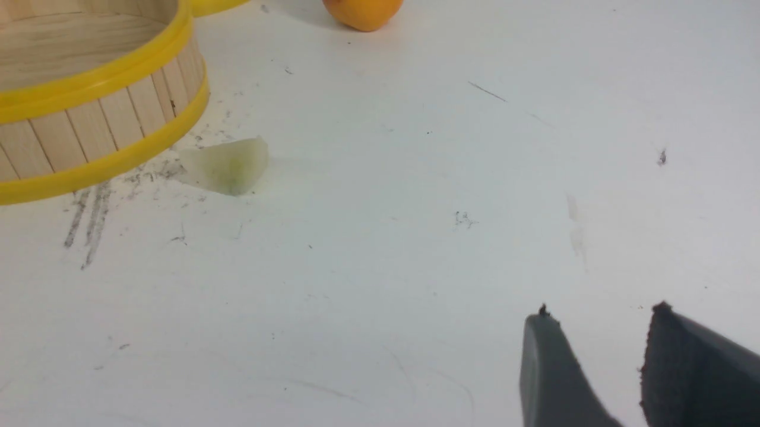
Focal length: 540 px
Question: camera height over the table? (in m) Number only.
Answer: 0.215

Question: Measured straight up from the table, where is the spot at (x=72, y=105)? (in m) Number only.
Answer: 0.055

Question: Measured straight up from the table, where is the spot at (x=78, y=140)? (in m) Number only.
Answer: 0.032

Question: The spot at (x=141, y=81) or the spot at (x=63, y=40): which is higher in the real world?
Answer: spot at (x=141, y=81)

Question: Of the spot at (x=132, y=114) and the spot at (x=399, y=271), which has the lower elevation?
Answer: spot at (x=399, y=271)

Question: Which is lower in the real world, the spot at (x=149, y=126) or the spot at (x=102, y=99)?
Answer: spot at (x=149, y=126)

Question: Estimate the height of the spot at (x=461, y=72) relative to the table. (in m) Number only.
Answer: 0.000

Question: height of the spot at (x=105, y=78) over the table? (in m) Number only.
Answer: 0.062

